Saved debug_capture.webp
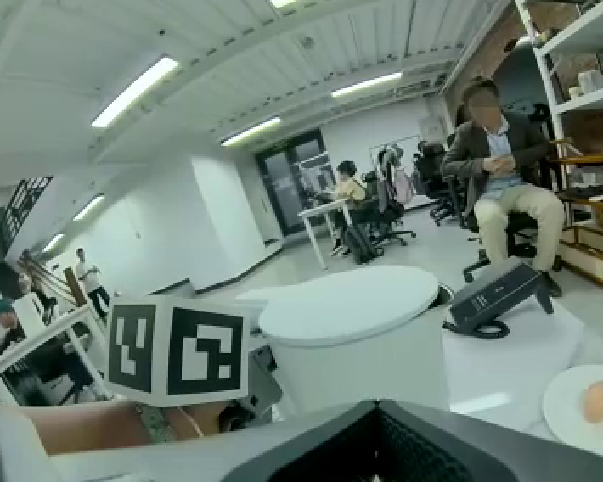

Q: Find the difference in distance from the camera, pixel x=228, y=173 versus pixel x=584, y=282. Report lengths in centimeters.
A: 451 cm
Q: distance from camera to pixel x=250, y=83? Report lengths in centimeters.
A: 373 cm
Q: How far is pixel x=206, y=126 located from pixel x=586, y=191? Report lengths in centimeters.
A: 532 cm
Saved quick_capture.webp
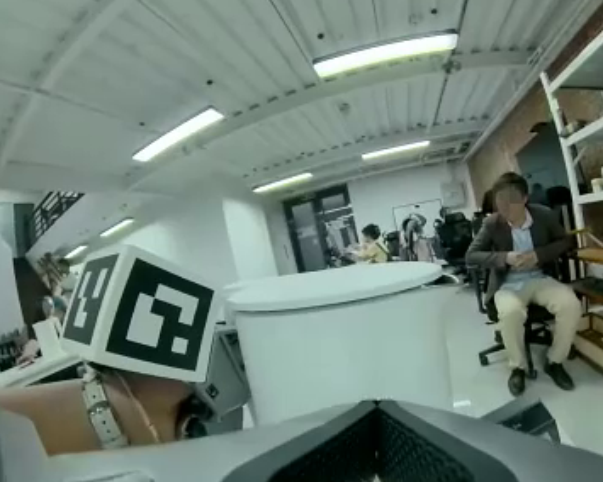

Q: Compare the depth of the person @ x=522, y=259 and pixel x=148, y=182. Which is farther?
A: Pixel x=148, y=182
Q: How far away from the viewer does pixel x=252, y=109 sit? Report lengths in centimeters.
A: 305 cm
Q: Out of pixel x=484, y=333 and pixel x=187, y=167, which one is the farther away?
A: Pixel x=187, y=167
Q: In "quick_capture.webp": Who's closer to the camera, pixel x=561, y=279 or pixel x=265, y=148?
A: Pixel x=561, y=279
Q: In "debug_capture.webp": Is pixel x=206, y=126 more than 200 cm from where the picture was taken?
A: Yep
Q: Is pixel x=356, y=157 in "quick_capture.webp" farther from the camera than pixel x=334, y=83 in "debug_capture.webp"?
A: Yep
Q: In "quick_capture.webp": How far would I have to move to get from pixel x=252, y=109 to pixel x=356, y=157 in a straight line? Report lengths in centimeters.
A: 239 cm
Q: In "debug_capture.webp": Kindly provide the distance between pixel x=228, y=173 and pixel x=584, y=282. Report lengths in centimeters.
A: 560 cm
